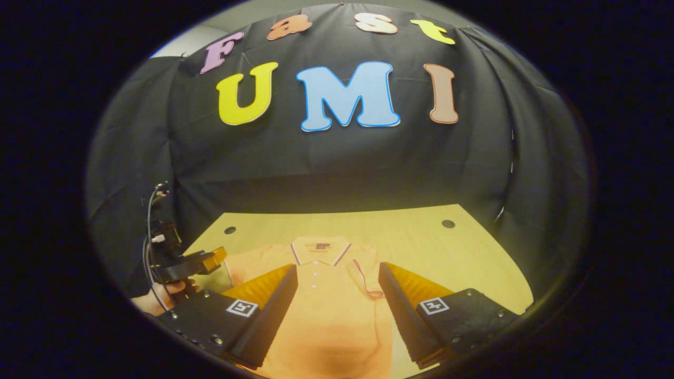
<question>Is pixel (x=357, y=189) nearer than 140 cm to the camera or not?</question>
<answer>yes</answer>
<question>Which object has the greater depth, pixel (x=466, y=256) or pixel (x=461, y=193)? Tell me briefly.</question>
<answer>The farther one is pixel (x=461, y=193).</answer>
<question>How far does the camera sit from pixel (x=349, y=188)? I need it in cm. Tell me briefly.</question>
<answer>Depth: 64.0 cm.</answer>
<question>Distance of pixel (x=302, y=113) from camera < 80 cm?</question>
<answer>yes</answer>
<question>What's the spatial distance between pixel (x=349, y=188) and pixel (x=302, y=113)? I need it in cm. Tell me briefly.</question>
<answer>About 37.0 cm apart.</answer>
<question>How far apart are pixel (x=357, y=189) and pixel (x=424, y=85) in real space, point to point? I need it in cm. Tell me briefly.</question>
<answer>approx 56.2 cm</answer>
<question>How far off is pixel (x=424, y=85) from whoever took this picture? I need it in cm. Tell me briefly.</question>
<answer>45.5 cm, roughly.</answer>
